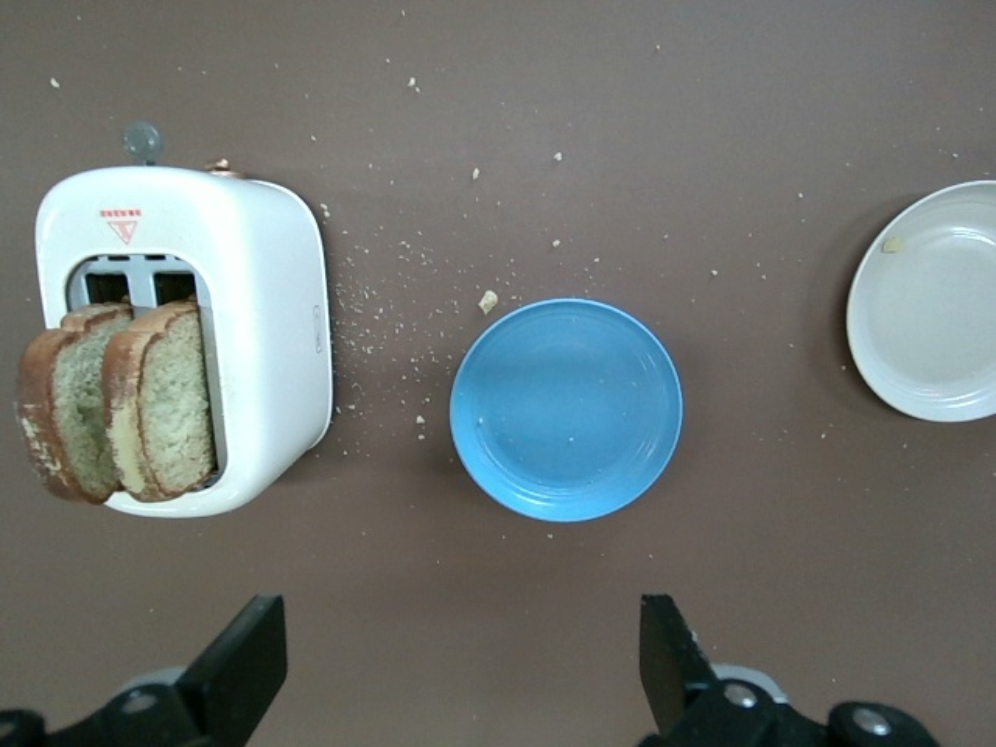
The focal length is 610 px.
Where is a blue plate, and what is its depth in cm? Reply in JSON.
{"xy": [565, 403], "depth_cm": 53.3}
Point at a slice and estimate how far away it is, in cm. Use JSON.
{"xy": [59, 400], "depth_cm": 31.1}
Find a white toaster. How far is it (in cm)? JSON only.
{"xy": [150, 234], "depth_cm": 35.0}
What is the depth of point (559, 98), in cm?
48.0
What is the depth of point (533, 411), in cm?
53.5
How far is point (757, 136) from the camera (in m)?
0.48
